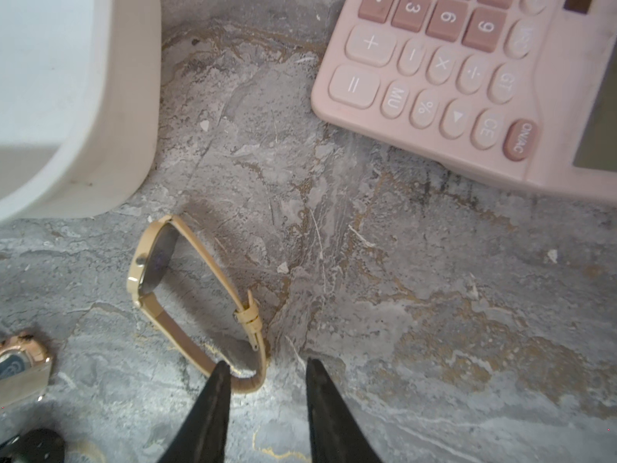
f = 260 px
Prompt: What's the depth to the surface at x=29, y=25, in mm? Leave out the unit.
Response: 125

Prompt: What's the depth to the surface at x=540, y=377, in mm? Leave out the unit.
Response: 155

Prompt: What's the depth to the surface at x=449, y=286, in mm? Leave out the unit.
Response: 152

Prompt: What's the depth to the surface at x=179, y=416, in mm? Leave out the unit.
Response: 131

